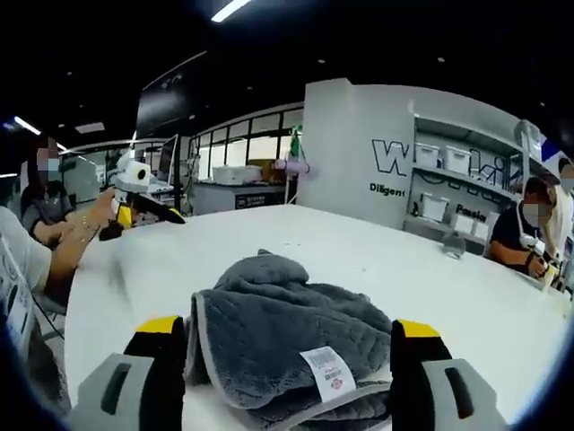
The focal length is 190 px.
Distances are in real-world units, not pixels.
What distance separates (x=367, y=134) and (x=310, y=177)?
108.9 cm

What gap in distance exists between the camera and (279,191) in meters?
2.802

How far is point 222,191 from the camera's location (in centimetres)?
234.5

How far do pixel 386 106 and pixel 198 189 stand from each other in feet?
10.292

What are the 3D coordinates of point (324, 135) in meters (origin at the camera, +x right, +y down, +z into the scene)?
(0.538, -1.436, 2.526)

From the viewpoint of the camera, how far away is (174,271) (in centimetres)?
34.0

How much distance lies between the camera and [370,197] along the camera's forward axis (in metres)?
2.432

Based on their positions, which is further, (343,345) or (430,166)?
(430,166)

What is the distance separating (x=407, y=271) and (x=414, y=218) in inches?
61.87

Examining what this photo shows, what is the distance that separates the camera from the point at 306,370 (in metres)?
0.114

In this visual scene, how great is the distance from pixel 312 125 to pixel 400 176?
1505mm

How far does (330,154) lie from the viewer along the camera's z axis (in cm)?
256.6

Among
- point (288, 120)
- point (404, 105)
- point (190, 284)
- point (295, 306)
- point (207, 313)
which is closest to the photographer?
point (207, 313)

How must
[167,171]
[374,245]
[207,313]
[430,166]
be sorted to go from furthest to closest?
[430,166]
[167,171]
[374,245]
[207,313]

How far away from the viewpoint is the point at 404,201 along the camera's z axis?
2.153 m

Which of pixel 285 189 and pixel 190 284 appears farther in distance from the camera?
pixel 285 189

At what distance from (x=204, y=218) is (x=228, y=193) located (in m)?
1.652

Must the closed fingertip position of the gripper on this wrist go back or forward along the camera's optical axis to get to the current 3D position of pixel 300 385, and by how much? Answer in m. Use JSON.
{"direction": "back", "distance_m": 0.025}

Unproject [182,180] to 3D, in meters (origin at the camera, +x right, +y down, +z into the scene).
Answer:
(-2.559, -1.248, 3.958)

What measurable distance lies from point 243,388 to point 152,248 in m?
0.482

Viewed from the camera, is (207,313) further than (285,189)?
No

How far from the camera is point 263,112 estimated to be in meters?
3.844

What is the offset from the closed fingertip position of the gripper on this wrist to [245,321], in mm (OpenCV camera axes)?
(-47, 19, 15)

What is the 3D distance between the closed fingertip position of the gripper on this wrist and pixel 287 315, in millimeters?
43

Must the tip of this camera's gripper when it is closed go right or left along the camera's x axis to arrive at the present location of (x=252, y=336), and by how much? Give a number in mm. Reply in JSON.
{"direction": "left", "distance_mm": 40}

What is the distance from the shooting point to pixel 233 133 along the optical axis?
4680 mm

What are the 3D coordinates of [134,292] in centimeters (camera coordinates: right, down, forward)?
(-27.9, 11.1, 24.8)
